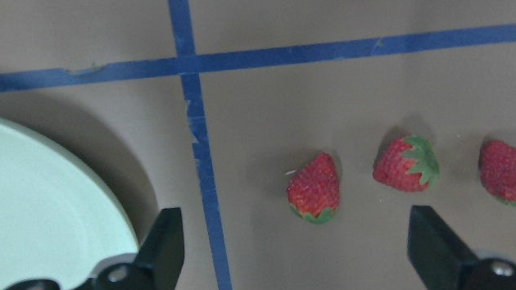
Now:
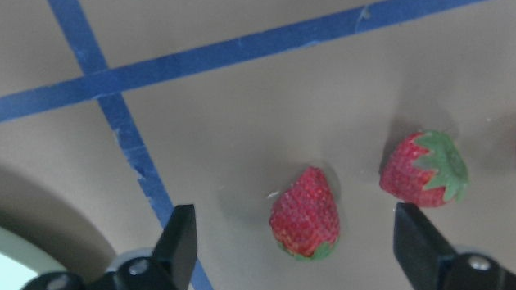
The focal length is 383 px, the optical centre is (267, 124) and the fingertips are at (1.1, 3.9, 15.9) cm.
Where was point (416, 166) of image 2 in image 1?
[402, 156]
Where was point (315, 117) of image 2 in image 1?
[333, 115]
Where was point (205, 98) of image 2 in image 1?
[257, 87]
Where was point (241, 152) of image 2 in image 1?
[274, 134]
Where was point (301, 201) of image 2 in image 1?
[315, 175]
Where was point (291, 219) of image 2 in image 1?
[305, 186]
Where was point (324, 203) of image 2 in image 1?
[331, 178]
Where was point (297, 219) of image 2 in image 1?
[311, 186]
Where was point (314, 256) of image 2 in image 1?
[319, 218]
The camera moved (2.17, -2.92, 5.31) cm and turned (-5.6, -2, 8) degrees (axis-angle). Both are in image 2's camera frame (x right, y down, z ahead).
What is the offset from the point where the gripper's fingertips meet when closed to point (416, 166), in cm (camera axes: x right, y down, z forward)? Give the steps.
In image 1: (402, 156)
Lens distortion: small
Corrected for the turn = (402, 156) rotated by (5.6, 2, -8) degrees = (418, 99)
Parallax in y = 99 - 166 = -67 px
Pixels from centre = 99 - 124 = -25 px
Depth = (focal length × move down - pixels from centre × move ahead) / parallax = (383 × (-2.92) - (-25) × 5.31) / (-67) = (-1118.36 - (-132.75)) / (-67) = -985.61 / (-67) = 14.7 cm
Right of the camera = (x - centre x) × depth / focal length = (416 - 267) × 14.7 / 383 = 5.7 cm
Down from the camera = (y - centre y) × depth / focal length = (166 - 124) × 14.7 / 383 = 1.6 cm
From the fingertips = (right, down, depth) - fingertips = (5.7, 1.6, 14.7) - (1.1, 3.9, 15.9) = (4.6, -2.3, -1.2) cm
Is that point where the fingertips would close? no
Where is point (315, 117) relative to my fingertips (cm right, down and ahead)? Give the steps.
In image 1: (333, 115)
Lens distortion: small
Corrected for the turn = (333, 115) rotated by (5.6, 2, -8) degrees = (343, 67)
Parallax in y = 67 - 117 = -50 px
Pixels from centre = 67 - 124 = -57 px
Depth = (focal length × move down - pixels from centre × move ahead) / parallax = (383 × (-2.92) - (-57) × 5.31) / (-50) = (-1118.36 - (-302.67)) / (-50) = -815.69 / (-50) = 16.3 cm
Right of the camera = (x - centre x) × depth / focal length = (315 - 267) × 16.3 / 383 = 2.0 cm
Down from the camera = (y - centre y) × depth / focal length = (117 - 124) × 16.3 / 383 = -0.3 cm
From the fingertips = (right, down, depth) - fingertips = (2.0, -0.3, 16.3) - (1.1, 3.9, 15.9) = (0.9, -4.2, 0.4) cm
Is that point where the fingertips would close? no
